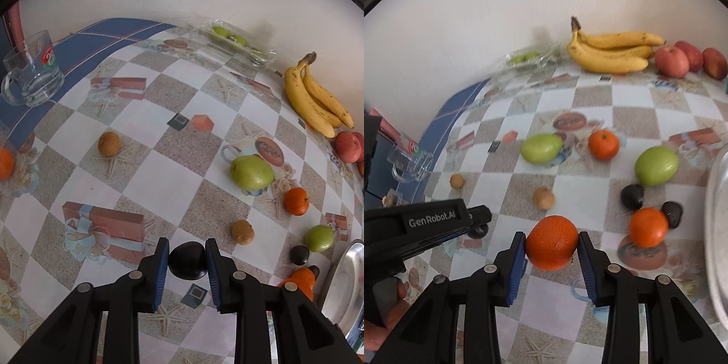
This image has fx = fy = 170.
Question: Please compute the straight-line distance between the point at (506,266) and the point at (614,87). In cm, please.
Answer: 30.3

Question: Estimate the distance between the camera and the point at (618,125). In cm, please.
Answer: 21.4

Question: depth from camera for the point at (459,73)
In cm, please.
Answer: 50.2

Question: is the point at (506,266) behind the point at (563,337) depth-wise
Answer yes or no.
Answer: No.

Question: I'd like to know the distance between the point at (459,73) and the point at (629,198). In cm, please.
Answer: 69.8

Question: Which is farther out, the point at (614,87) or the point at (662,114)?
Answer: point at (614,87)

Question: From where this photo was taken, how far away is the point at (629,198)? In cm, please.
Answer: 15.1

